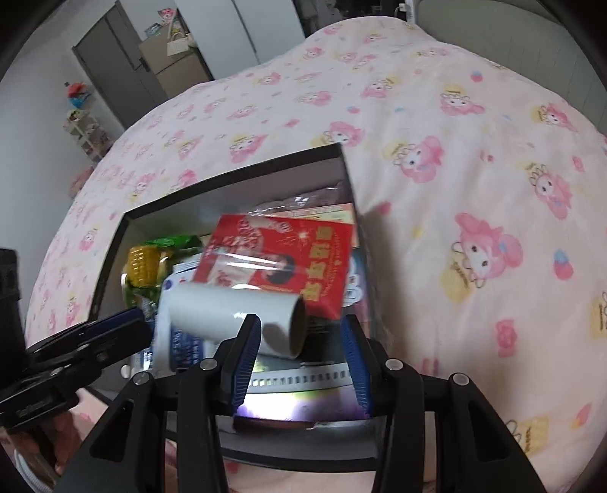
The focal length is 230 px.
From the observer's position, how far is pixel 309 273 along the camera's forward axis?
185 millimetres

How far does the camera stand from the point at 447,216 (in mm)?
203

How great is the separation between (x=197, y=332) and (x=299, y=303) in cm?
7.8

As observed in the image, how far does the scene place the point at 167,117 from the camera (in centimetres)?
69.5

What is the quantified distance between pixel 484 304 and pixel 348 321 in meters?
0.14

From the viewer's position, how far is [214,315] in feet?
0.47

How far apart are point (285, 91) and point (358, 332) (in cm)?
65.3

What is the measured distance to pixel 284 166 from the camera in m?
0.20

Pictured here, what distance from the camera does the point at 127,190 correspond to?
498 millimetres

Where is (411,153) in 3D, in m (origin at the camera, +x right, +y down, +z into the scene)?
(0.146, -0.139, 0.262)

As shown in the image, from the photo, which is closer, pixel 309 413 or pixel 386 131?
pixel 309 413

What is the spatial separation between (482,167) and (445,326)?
0.636ft

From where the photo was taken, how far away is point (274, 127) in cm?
41.0

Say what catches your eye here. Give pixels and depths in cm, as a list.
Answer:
- white paper roll [227, 315]: 14.2 cm
- toy corn cob [142, 261]: 22.2 cm
- red packet [280, 257]: 19.7 cm

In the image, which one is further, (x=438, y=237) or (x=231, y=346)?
(x=438, y=237)

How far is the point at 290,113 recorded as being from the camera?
0.43 meters

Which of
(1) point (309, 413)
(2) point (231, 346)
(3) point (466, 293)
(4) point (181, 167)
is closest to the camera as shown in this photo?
(2) point (231, 346)

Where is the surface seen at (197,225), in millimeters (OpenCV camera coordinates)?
(-131, -42, 276)
